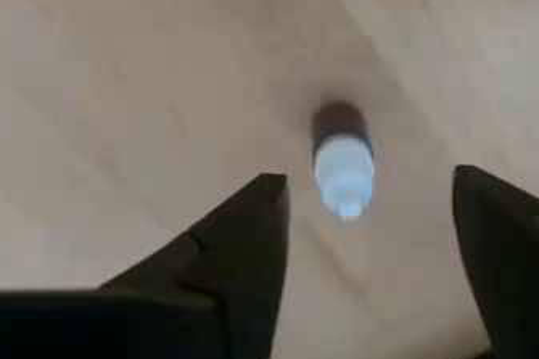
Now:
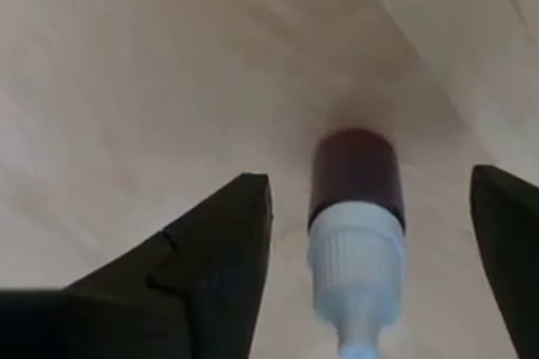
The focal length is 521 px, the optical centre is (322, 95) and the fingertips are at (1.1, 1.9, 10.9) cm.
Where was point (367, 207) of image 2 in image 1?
[349, 147]
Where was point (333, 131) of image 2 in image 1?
[323, 104]
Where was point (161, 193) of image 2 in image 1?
[209, 155]
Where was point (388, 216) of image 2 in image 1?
[363, 150]
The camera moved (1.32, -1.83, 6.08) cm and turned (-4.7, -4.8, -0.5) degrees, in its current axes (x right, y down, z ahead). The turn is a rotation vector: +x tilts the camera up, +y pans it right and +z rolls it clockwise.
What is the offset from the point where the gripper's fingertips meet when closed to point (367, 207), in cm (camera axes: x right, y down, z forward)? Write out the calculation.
In image 1: (349, 147)
Lens distortion: small
Without the rotation = (349, 147) rotated by (4.7, 4.8, 0.5) degrees = (393, 105)
Parallax in y = 105 − 207 = -102 px
Pixels from centre = 105 − 95 = 10 px
Depth = (focal length × move down − pixels from centre × move ahead) / parallax = (521 × (-1.83) − 10 × 6.08) / (-102) = (-953.43 − 60.8) / (-102) = -1014.23 / (-102) = 9.9 cm
Right of the camera = (x − centre x) × depth / focal length = (367 − 322) × 9.9 / 521 = 0.9 cm
Down from the camera = (y − centre y) × depth / focal length = (207 − 95) × 9.9 / 521 = 2.1 cm
From the fingertips = (right, down, depth) − fingertips = (0.9, 2.1, 9.9) − (1.1, 1.9, 10.9) = (-0.2, 0.2, -1.0) cm
Would the fingertips close on that exact spot? yes
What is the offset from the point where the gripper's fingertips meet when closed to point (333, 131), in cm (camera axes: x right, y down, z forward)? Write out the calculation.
In image 1: (323, 104)
Lens distortion: small
Without the rotation = (323, 104) rotated by (4.7, 4.8, 0.5) degrees = (367, 61)
Parallax in y = 61 − 131 = -70 px
Pixels from centre = 61 − 95 = -34 px
Depth = (focal length × move down − pixels from centre × move ahead) / parallax = (521 × (-1.83) − (-34) × 6.08) / (-70) = (-953.43 − (-206.72)) / (-70) = -746.71 / (-70) = 10.7 cm
Right of the camera = (x − centre x) × depth / focal length = (333 − 322) × 10.7 / 521 = 0.2 cm
Down from the camera = (y − centre y) × depth / focal length = (131 − 95) × 10.7 / 521 = 0.7 cm
From the fingertips = (right, down, depth) − fingertips = (0.2, 0.7, 10.7) − (1.1, 1.9, 10.9) = (-0.9, -1.2, -0.2) cm
Would the fingertips close on that exact spot? maybe
